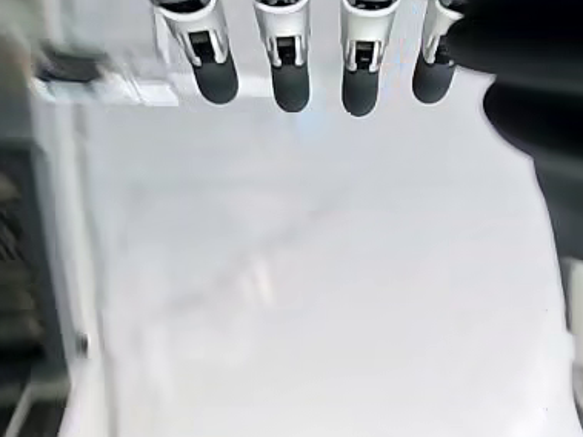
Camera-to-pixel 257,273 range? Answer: Estimated at 60.7cm.
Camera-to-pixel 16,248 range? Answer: Estimated at 41.8cm.
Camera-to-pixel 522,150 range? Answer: Estimated at 6.1cm.
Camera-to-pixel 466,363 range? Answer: Estimated at 66.2cm.
